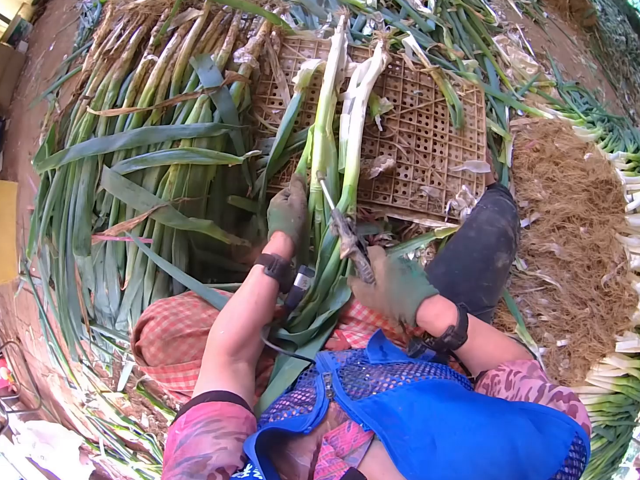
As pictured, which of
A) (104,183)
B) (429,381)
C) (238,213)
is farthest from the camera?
(238,213)

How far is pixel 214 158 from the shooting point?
45.2 cm

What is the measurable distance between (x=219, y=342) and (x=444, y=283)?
0.377 metres

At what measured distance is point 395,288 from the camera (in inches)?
13.51

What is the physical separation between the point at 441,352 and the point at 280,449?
0.273m

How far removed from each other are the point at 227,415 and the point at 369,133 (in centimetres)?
56.9

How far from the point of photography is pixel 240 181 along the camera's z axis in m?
0.544

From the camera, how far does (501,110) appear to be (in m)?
0.753

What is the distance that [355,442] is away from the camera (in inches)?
7.21

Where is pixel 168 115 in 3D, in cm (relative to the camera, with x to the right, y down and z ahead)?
(-30.2, -25.0, 43.6)

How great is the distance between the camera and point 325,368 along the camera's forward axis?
33.7 cm

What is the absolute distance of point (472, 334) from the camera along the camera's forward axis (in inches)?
12.24

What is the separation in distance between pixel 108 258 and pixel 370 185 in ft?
1.922

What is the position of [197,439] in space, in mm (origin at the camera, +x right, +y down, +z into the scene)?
(-109, 180, 174)

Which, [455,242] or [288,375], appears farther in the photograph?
[455,242]

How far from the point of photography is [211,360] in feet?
1.009

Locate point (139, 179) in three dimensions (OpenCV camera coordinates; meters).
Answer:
(-0.345, -0.116, 0.423)

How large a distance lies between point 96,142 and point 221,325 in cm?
44.2

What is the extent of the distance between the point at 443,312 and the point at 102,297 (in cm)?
70.3

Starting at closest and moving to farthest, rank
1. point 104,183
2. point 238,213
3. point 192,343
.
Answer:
1. point 192,343
2. point 104,183
3. point 238,213

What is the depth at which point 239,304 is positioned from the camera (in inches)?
14.22

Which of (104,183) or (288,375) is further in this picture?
(104,183)

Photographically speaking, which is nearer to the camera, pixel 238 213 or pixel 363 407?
pixel 363 407
